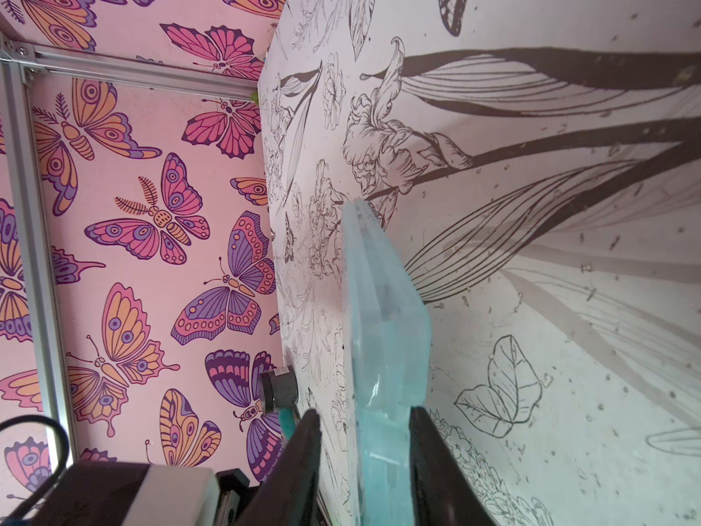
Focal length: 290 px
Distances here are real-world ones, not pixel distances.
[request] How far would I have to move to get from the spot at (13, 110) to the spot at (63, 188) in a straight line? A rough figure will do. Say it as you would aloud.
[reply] twelve centimetres
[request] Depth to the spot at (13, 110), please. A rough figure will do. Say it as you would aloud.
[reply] fifty-one centimetres
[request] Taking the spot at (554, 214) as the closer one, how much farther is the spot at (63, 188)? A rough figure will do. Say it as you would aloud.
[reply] forty-four centimetres
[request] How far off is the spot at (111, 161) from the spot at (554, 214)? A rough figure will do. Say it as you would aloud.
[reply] seventy-four centimetres
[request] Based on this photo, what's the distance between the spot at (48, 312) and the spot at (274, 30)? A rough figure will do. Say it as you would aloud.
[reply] sixty centimetres
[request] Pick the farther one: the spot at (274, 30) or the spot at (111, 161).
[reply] the spot at (111, 161)
